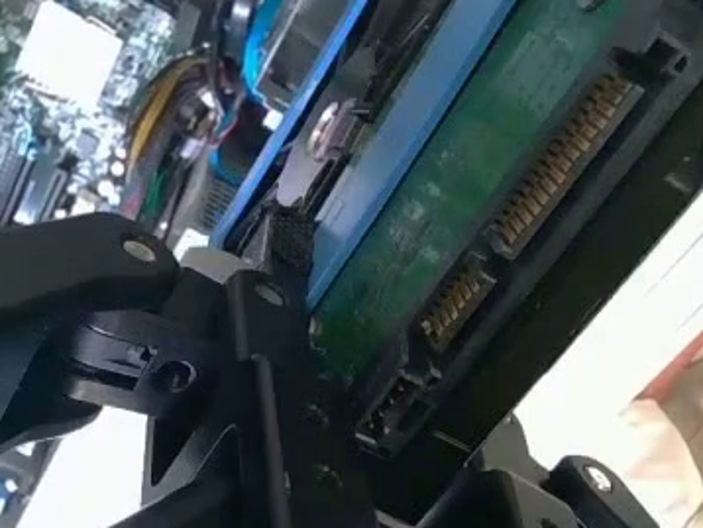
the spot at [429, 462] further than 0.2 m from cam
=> No
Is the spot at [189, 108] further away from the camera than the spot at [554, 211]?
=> Yes
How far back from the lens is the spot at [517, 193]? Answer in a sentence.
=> The distance from the camera to the spot at [517, 193] is 0.100 m.
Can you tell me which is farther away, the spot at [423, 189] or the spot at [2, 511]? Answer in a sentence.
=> Of the spot at [423, 189] and the spot at [2, 511], the more distant from the viewpoint is the spot at [2, 511].
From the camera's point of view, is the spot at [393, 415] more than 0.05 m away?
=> Yes
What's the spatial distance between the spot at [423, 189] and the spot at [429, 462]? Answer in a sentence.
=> The spot at [429, 462] lies at a distance from the spot at [423, 189] of about 0.040 m.
